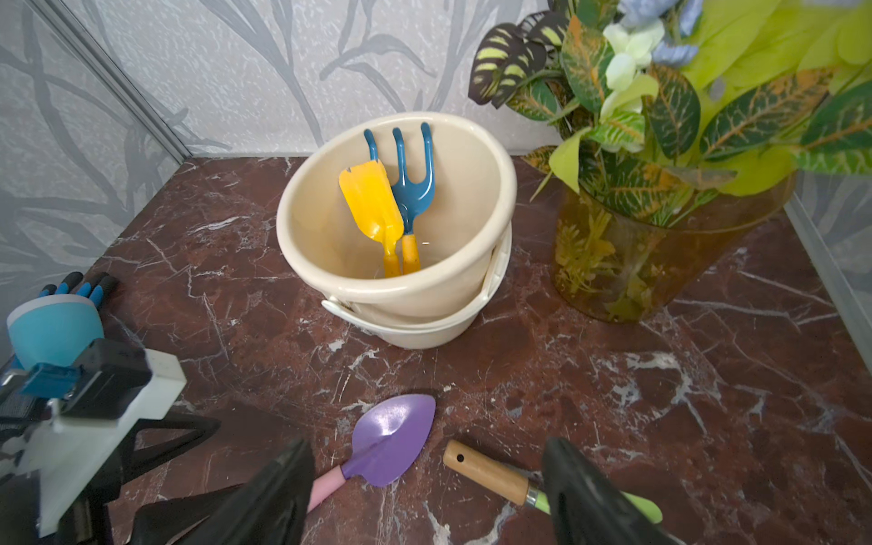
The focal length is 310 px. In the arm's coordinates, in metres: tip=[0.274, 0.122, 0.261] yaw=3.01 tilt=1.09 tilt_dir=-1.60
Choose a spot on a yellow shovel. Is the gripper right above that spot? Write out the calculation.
Yellow shovel: pixel (364, 184)
Spot straight below the gripper: (474, 489)
Error right in the picture ≈ -0.090 m
Error up in the picture ≈ 0.254 m
Picture right, in the arm's axes = (cos(yaw), sin(yaw)) = (cos(3.01), sin(3.01)) = (-0.991, 0.131)
Picture up, in the arm's axes = (-sin(yaw), cos(yaw)) = (-0.131, -0.991)
Move = error right · picture right + error up · picture up = -0.090 · (-0.991, 0.131) + 0.254 · (-0.131, -0.991) = (0.056, -0.264) m
Target = tip + move = (0.274, 0.122) + (0.056, -0.264) = (0.330, -0.142) m
Distance to move = √(0.056² + (-0.264)²) = 0.270 m
Lined up (within 0.02 m)? 0.270 ≥ 0.02, so no
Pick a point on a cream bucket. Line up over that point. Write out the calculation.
Cream bucket: pixel (461, 228)
Spot straight below the gripper: (474, 489)
Error right in the picture ≈ 0.007 m, after correcting for the viewing angle (in raw pixels, the point is left of the landing spot)
Error up in the picture ≈ 0.271 m
Picture right, in the arm's axes = (cos(yaw), sin(yaw)) = (cos(3.01), sin(3.01)) = (-0.991, 0.131)
Picture up, in the arm's axes = (-sin(yaw), cos(yaw)) = (-0.131, -0.991)
Move = error right · picture right + error up · picture up = 0.007 · (-0.991, 0.131) + 0.271 · (-0.131, -0.991) = (-0.042, -0.268) m
Target = tip + move = (0.274, 0.122) + (-0.042, -0.268) = (0.232, -0.146) m
Distance to move = √((-0.042)² + (-0.268)²) = 0.271 m
Lined up before moving (within 0.02 m)? 0.271 ≥ 0.02, so no
